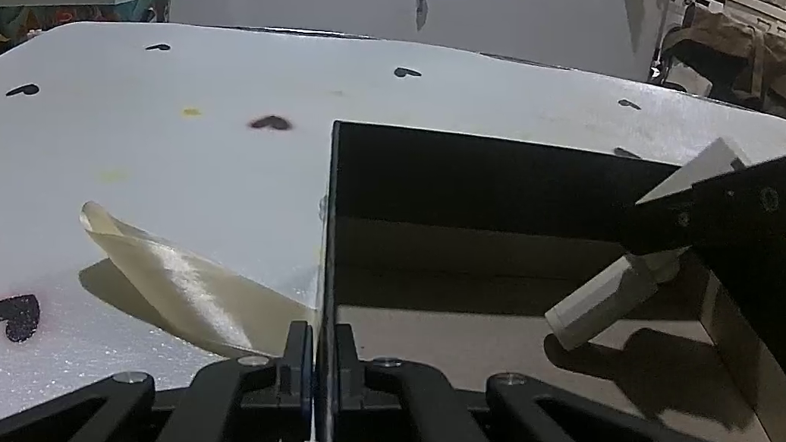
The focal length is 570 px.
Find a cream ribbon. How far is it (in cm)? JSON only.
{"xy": [189, 285], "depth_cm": 20.9}
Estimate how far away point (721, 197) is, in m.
0.152
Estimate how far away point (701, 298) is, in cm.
23.5
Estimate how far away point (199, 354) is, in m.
0.201
